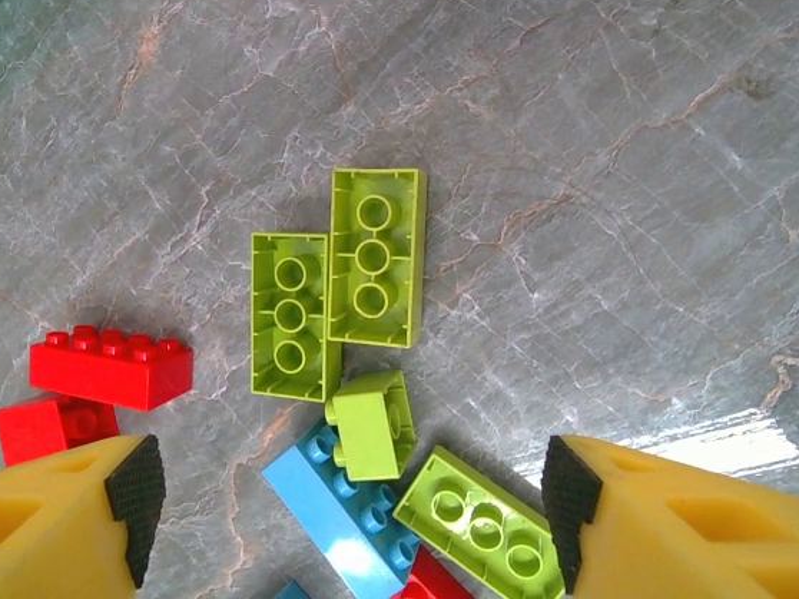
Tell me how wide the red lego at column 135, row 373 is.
Roughly 33mm.

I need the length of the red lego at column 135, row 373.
I make the red lego at column 135, row 373 about 71mm.

